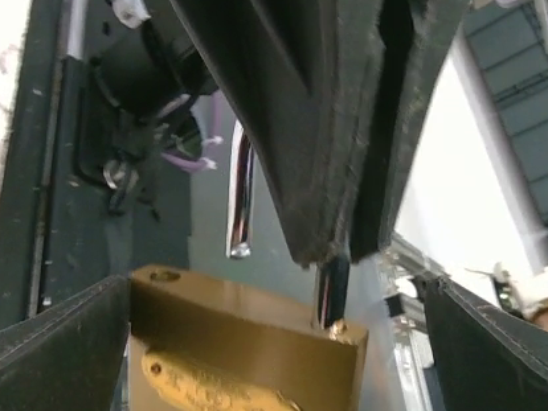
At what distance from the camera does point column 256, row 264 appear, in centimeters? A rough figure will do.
The camera is 51 cm from point column 256, row 264.

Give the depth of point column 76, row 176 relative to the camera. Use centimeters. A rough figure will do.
37 cm.

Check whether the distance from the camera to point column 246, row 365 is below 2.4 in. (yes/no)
No.

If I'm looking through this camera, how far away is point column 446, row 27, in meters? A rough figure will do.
Looks like 0.10 m.

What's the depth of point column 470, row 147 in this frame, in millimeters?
Approximately 2418 mm.

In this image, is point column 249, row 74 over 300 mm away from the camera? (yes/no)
No.

